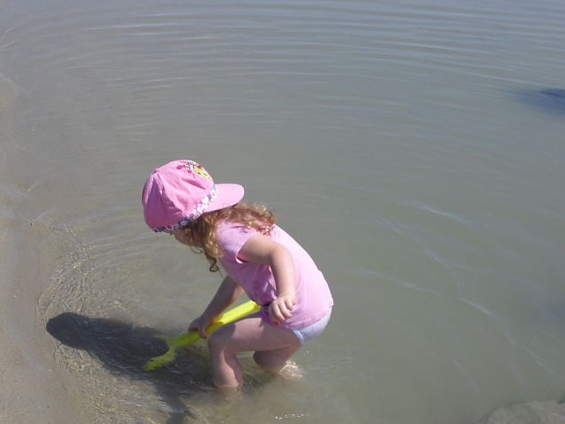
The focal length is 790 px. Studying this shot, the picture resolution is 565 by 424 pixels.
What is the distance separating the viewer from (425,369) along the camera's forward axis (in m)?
3.80

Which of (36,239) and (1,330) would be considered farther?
(36,239)

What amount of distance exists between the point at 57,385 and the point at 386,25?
5482mm

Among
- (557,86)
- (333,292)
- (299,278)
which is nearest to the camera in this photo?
(299,278)

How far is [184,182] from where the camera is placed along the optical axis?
10.9 ft

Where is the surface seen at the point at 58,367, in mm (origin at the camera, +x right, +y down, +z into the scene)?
(-1035, 718, 3554)

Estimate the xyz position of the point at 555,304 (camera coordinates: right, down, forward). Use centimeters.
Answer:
(141, 49, 425)

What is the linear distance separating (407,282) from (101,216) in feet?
6.05

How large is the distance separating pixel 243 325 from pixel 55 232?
1.61m

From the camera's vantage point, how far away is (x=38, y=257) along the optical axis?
4295 mm

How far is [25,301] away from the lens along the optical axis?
394cm

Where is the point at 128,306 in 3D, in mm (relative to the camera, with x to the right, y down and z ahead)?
(-808, 495, 4073)

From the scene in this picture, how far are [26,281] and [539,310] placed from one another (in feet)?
8.79

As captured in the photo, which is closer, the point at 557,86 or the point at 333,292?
the point at 333,292

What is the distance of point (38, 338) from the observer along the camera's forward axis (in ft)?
12.1

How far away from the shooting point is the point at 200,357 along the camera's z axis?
12.5 ft

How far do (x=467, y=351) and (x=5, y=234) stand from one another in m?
2.58

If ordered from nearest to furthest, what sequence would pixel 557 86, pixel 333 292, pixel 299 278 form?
pixel 299 278, pixel 333 292, pixel 557 86

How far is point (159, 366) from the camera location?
3.69 metres

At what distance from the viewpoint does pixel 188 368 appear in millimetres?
3718

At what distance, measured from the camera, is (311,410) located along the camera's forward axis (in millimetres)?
3542

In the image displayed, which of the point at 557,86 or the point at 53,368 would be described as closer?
the point at 53,368

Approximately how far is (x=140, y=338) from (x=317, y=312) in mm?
954
